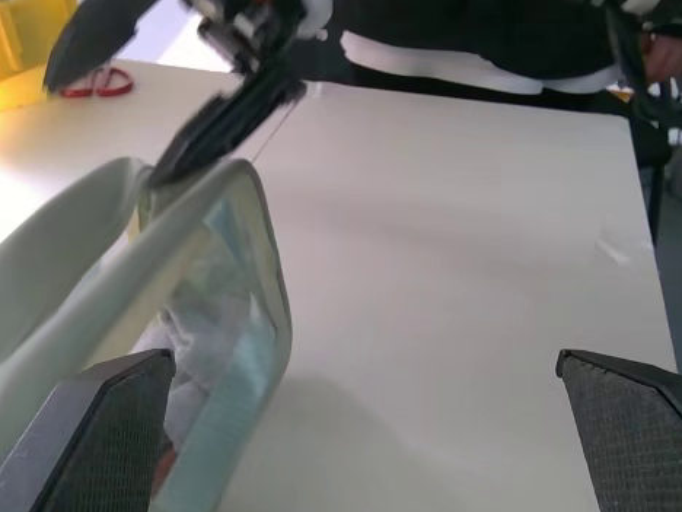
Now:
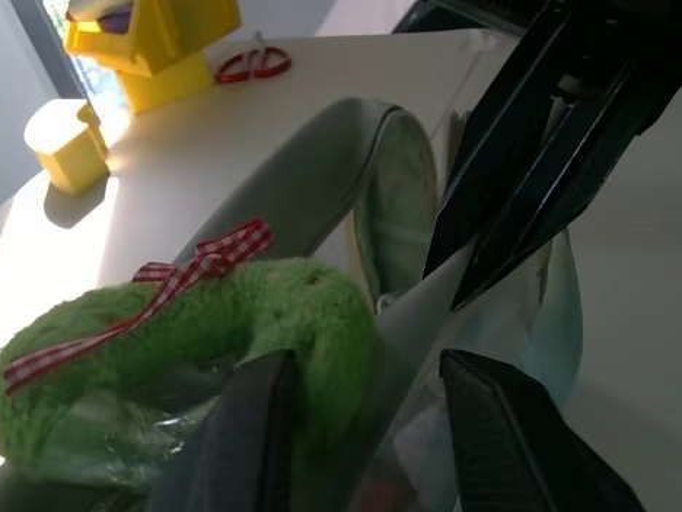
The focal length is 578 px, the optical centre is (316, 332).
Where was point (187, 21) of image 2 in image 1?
[31, 37]
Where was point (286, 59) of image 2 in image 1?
[129, 81]
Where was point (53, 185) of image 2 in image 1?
out of view
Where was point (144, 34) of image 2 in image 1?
out of view
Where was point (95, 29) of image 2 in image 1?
out of view
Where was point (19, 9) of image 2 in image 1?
out of view
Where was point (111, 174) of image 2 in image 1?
out of view
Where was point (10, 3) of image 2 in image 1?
out of view
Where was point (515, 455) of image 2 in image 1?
on the gripper
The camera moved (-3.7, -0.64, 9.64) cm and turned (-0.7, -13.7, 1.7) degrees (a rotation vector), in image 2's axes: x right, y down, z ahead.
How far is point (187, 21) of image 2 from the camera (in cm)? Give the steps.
Match in image 1: (31, 37)
Lens distortion: too large to triangulate
Depth by eye ~ 60.0 cm
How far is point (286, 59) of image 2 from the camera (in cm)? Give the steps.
Match in image 1: (129, 81)
Lens distortion: small
Without the rotation = (129, 81) rotated by (0.7, 13.7, -1.7) degrees = (266, 88)
Shift in y = 88 - 59 = 29 px
Pixels from centre = 88 - 332 = -244 px
Depth = (focal length * move down - pixels from centre * move ahead) / shift = (578 * (-0.64) - (-244) * 9.64) / 29 = (-369.92 - (-2352.16)) / 29 = 1982.24 / 29 = 68.4 cm
